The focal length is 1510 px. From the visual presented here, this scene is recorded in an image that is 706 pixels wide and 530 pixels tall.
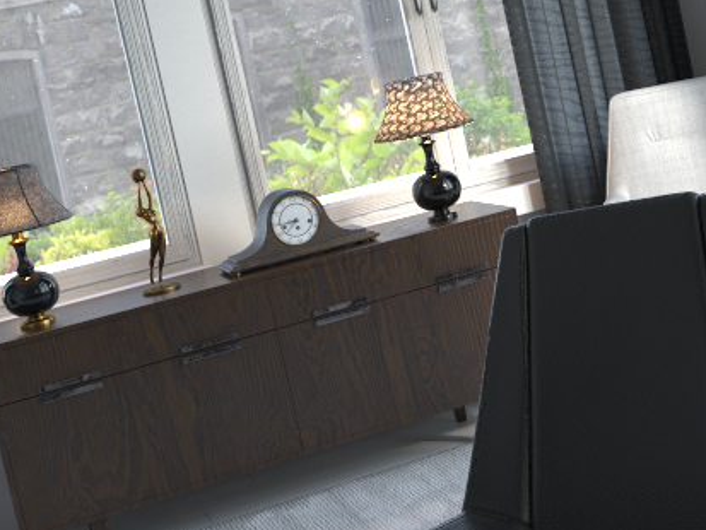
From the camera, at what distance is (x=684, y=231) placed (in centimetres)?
227

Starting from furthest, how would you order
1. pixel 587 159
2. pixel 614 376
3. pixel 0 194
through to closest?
pixel 587 159, pixel 0 194, pixel 614 376

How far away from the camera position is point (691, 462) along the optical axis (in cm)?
222

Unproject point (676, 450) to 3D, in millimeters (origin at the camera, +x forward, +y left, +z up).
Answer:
(2229, -474, -274)

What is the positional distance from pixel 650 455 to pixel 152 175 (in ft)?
7.80

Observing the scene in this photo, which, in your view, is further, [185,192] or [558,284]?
[185,192]

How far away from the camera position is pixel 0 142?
4.25 m

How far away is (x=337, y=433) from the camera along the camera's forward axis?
4.02 metres

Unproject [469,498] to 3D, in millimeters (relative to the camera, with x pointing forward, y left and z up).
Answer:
(2336, -178, -351)

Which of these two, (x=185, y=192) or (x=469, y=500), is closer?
(x=469, y=500)

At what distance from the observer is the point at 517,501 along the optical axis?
231 centimetres

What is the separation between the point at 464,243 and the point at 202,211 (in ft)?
2.59

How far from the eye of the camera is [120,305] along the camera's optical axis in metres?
3.96

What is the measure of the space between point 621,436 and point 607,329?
0.16 metres

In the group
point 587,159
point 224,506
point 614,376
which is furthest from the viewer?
point 587,159

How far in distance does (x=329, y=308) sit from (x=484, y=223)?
48 centimetres

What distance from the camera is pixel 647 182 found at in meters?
4.43

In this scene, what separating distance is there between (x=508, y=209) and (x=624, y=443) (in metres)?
1.87

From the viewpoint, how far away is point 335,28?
4446 mm

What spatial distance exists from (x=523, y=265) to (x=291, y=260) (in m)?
1.73

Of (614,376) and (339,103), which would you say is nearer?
(614,376)

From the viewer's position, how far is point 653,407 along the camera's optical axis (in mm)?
2251

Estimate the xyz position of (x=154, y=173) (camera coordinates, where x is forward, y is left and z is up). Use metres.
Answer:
(4.34, 0.55, 0.26)
